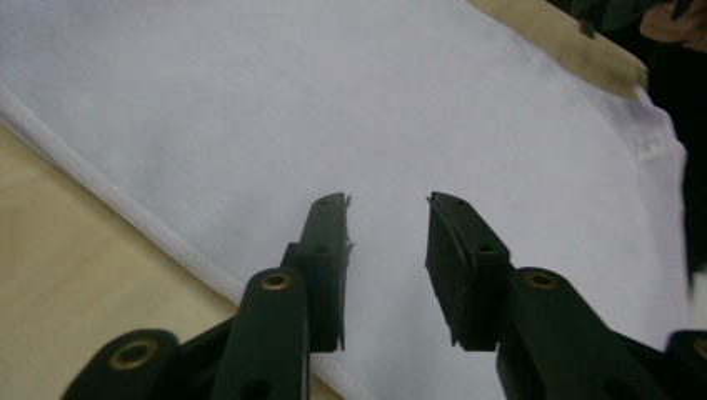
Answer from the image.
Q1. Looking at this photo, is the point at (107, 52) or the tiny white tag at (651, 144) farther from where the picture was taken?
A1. tiny white tag at (651, 144)

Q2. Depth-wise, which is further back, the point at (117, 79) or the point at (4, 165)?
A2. point at (117, 79)

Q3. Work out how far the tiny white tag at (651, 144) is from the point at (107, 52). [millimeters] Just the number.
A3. 423

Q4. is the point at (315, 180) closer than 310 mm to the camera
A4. yes

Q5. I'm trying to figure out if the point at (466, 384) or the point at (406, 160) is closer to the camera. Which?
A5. point at (466, 384)

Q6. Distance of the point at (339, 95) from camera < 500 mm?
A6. yes

